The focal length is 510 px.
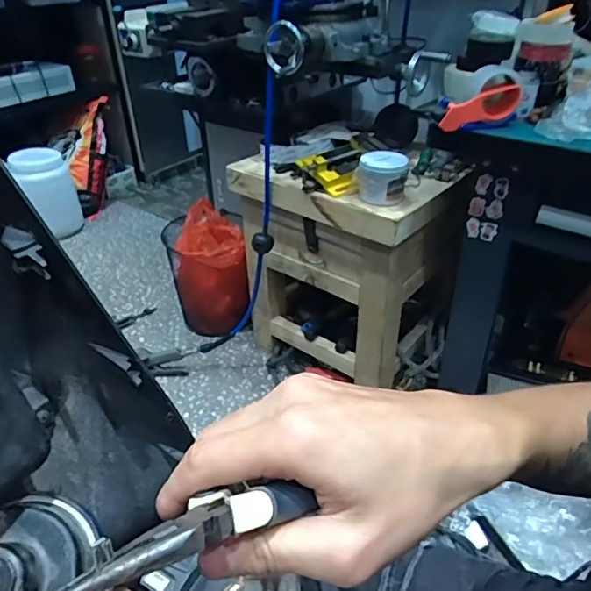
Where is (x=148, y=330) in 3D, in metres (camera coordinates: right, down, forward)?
(-0.474, 0.112, 1.644)

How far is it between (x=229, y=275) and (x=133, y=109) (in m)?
1.021

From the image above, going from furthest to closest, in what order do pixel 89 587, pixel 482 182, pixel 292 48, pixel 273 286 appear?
1. pixel 273 286
2. pixel 482 182
3. pixel 292 48
4. pixel 89 587

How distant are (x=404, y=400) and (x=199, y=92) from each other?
1.235 metres

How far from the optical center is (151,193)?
231.9cm

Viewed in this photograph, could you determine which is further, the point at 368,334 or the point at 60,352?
the point at 368,334

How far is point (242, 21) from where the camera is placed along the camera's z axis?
3.747ft

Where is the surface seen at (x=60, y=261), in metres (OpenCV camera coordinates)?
(-0.127, -0.018, 0.275)

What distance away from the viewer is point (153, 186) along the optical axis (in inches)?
92.05

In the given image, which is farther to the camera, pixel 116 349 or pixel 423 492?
pixel 116 349

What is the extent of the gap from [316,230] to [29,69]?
129.6cm

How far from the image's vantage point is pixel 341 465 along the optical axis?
0.677 feet

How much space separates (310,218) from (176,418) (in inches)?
35.16

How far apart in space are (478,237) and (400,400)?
3.200 ft

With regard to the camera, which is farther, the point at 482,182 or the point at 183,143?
the point at 183,143

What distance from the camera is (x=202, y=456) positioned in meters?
0.220

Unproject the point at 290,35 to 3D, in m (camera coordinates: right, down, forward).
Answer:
(-0.009, -0.488, 0.957)

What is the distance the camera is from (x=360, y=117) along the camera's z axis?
5.755ft

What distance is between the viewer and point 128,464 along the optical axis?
0.329 meters

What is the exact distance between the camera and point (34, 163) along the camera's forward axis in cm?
189.7

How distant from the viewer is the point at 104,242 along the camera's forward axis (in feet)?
6.625

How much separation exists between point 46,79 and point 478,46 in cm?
146.9

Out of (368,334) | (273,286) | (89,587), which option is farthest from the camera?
(273,286)
